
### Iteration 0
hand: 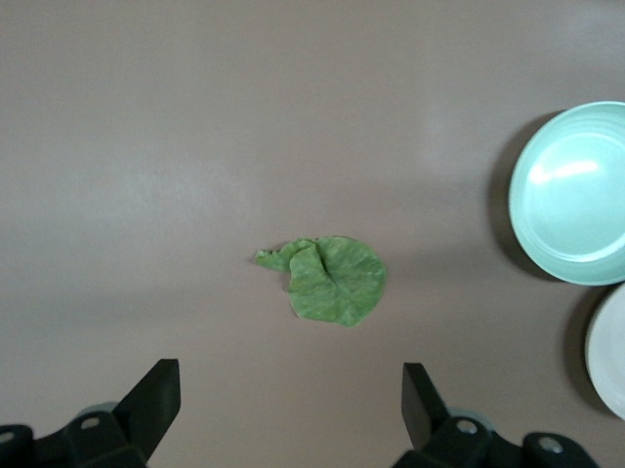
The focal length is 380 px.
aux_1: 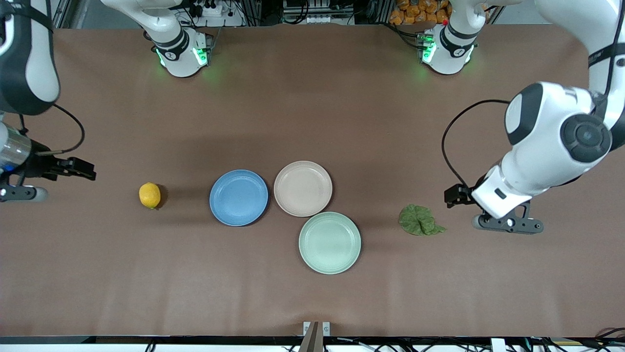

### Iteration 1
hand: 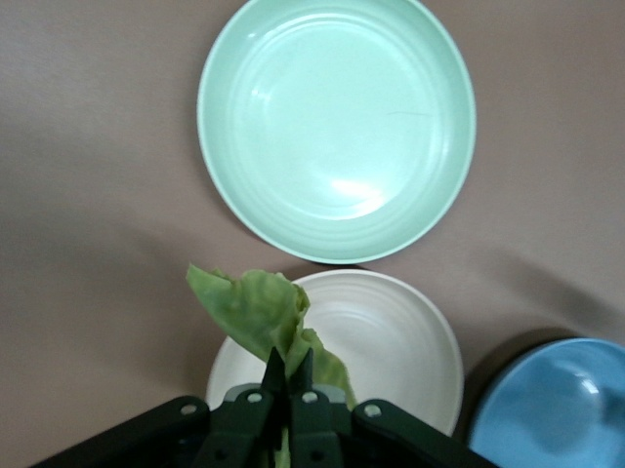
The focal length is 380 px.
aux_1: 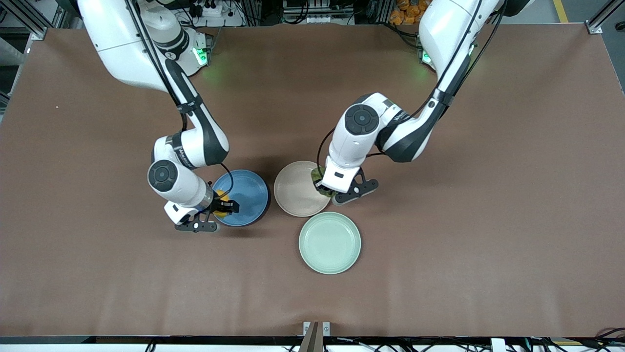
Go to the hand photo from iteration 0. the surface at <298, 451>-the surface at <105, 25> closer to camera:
surface at <105, 25>

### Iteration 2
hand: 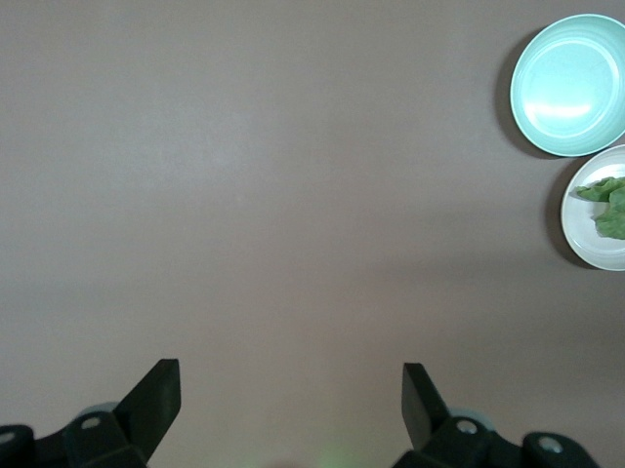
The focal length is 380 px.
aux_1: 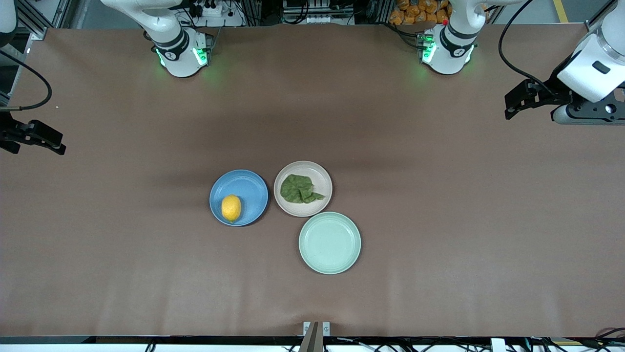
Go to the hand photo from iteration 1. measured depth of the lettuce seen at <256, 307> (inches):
5.9
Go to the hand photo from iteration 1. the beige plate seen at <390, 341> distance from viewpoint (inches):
11.8
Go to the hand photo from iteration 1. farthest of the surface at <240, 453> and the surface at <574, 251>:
surface at <574, 251>
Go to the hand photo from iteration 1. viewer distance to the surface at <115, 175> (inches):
10.2
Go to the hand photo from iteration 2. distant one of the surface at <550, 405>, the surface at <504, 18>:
surface at <550, 405>
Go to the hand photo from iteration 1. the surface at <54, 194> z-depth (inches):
10.0
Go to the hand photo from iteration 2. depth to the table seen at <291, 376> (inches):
26.0
